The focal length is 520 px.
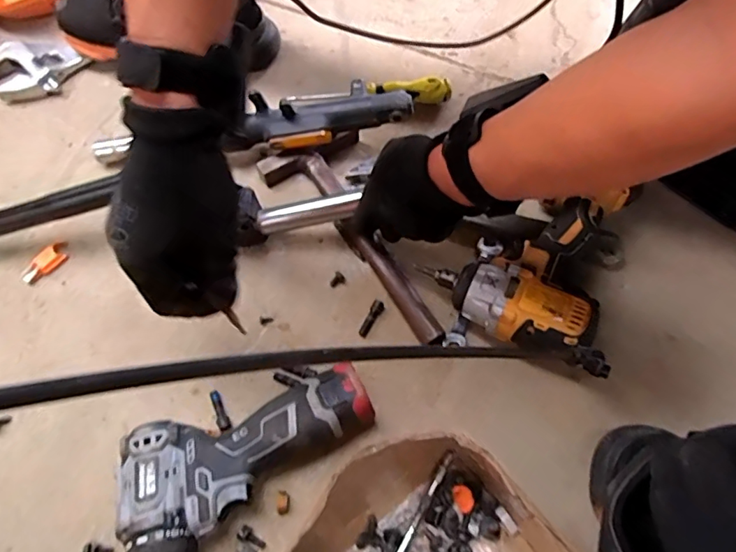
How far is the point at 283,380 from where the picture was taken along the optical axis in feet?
1.551

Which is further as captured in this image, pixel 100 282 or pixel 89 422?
pixel 100 282

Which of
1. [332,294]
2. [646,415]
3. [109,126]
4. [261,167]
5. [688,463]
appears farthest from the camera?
[109,126]

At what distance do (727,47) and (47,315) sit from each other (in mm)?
586

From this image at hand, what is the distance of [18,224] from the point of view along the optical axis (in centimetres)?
53.5

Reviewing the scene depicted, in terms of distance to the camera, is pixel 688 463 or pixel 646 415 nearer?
pixel 688 463

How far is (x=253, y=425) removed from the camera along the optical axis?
42.2 centimetres

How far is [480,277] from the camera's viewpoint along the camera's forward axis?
1.494ft

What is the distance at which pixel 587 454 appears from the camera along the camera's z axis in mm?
437

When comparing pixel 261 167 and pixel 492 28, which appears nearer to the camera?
pixel 261 167

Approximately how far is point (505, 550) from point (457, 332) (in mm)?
182

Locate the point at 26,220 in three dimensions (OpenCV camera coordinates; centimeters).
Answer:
(-33.7, -5.6, 53.2)

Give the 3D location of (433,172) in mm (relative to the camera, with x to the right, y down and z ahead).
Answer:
(47, -75, 373)

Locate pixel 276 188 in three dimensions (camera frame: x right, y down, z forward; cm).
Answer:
(-10.2, -9.8, 58.6)

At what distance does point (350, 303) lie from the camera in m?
0.512

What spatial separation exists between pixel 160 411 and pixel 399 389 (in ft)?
0.706

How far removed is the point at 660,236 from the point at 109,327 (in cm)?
56.7

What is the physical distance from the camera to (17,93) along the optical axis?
0.669 meters

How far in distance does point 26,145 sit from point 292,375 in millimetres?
452

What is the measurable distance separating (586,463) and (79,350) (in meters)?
0.476

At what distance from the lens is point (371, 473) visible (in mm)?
420

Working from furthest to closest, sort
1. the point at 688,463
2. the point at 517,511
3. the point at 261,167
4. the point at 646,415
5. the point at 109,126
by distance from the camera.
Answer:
the point at 109,126
the point at 261,167
the point at 646,415
the point at 517,511
the point at 688,463

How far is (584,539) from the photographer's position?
1.324 ft
